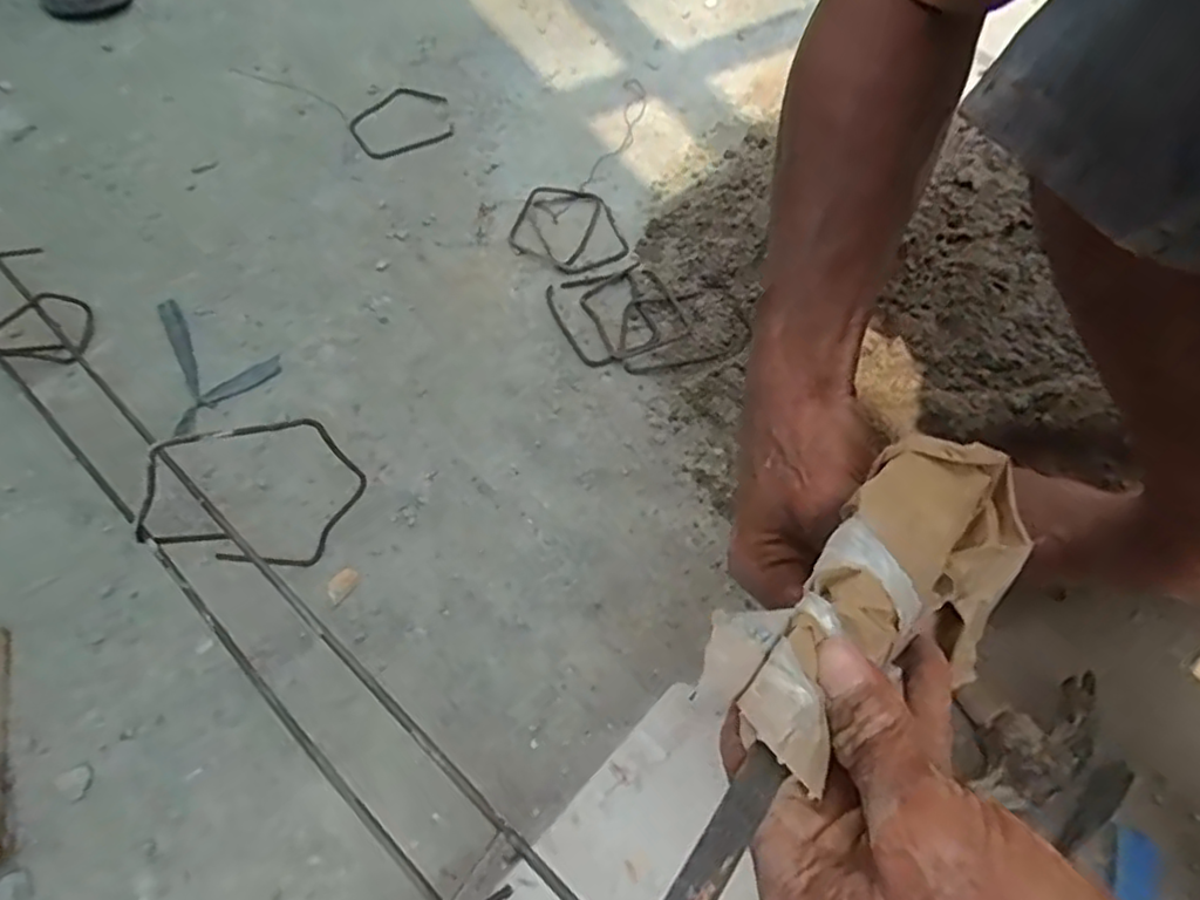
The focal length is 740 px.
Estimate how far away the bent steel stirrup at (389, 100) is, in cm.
82.7
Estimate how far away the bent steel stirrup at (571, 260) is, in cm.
73.0
